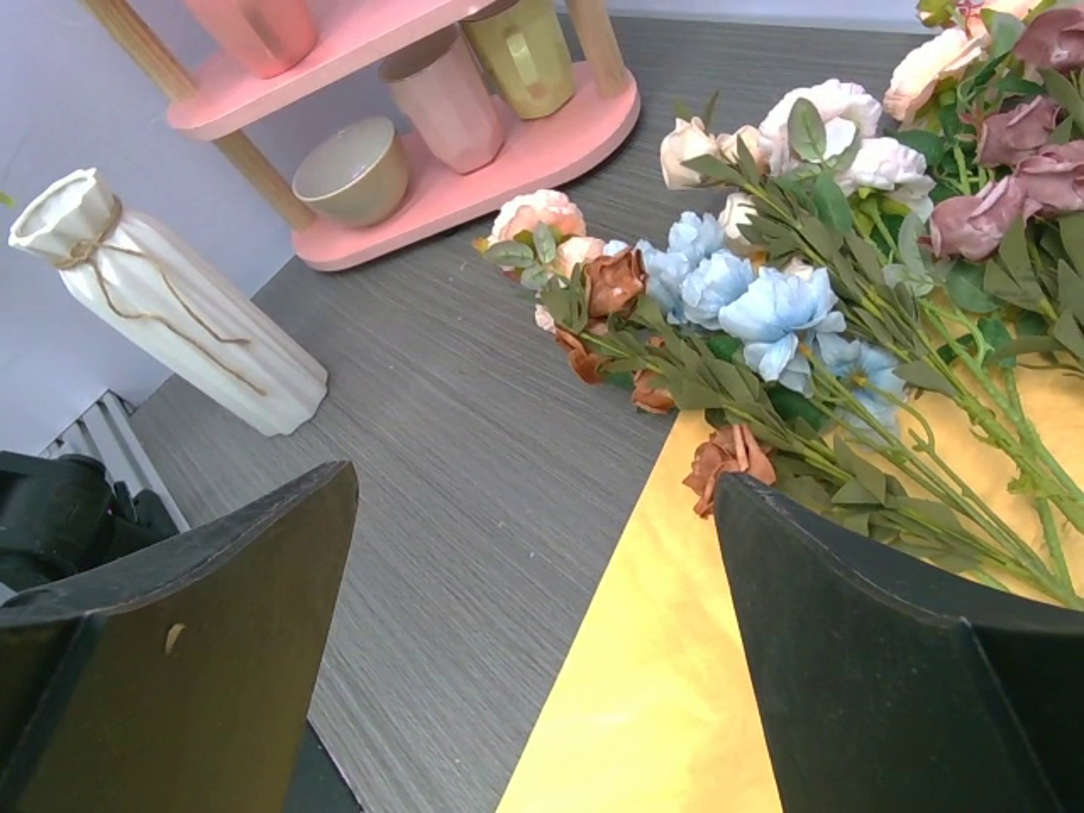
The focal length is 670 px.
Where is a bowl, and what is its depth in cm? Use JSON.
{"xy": [336, 168], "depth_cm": 66.4}
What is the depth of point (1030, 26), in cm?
38.5
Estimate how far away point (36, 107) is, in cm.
61.3
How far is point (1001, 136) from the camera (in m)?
0.394
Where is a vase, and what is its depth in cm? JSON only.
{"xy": [122, 263], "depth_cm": 43.9}
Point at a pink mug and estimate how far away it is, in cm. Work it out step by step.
Pixel: (434, 80)
Edge pixels: (411, 123), (484, 87)
Apparent size = √((484 - 411)² + (123 - 87)²) = 81 px
Actual size ≈ 7.2 cm
Depth = focal length · actual size / apparent size = 670 · 7.2 / 81 = 59.6 cm
